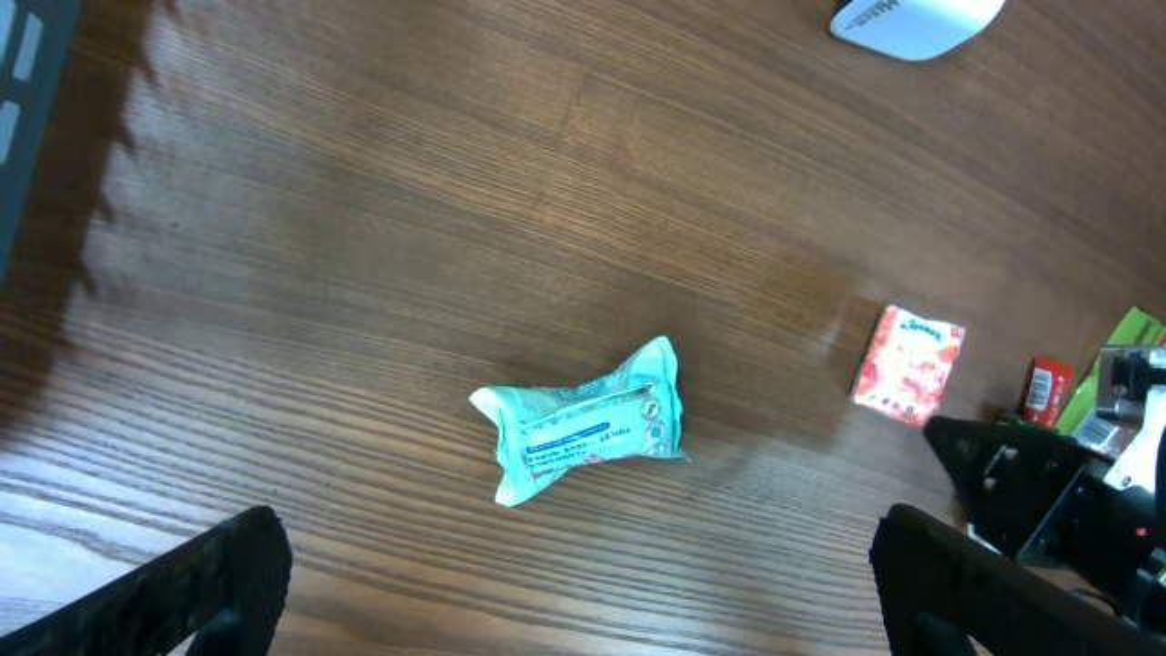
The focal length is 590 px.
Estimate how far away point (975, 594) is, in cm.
7.2
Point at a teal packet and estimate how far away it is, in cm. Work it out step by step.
Position in the image: (605, 420)
Edge pixels: (497, 446), (676, 395)
Size in pixels = √((676 - 497)² + (446 - 395)²) = 186 px
Actual size ≈ 10.7 cm
Distance from the camera = focal length × actual size / size in pixels = 590 × 10.7 / 186 = 33.9 cm
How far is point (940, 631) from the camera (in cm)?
8.2
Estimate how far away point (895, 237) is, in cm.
42.8
